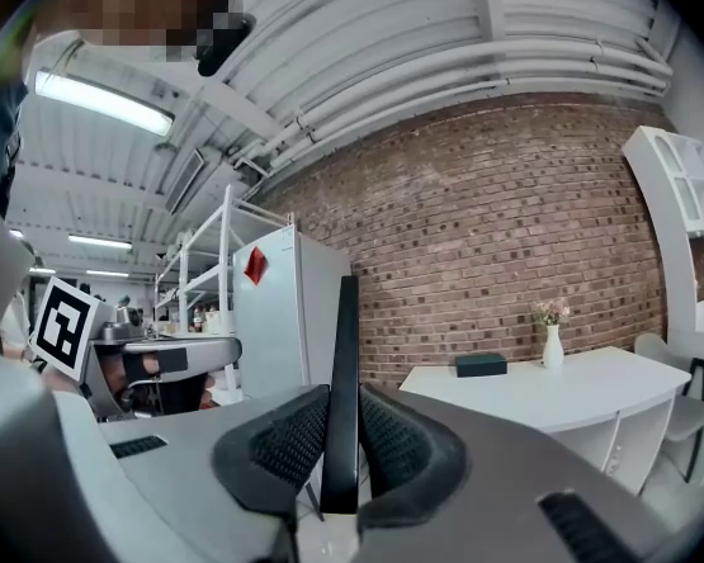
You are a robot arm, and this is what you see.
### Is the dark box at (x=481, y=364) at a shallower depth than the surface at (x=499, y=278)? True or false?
true

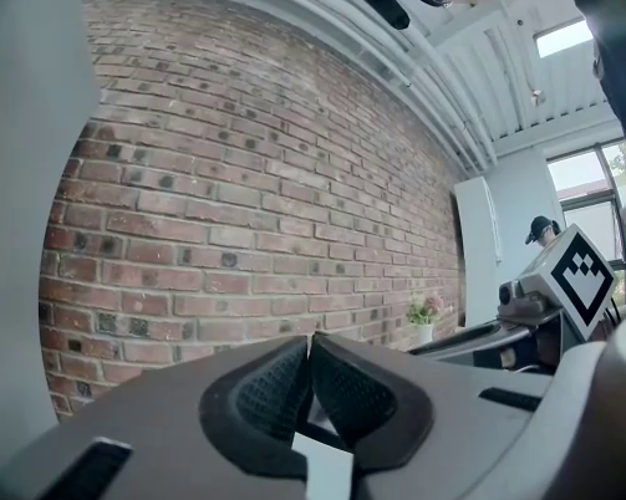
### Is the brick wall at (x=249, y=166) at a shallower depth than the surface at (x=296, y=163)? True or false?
true

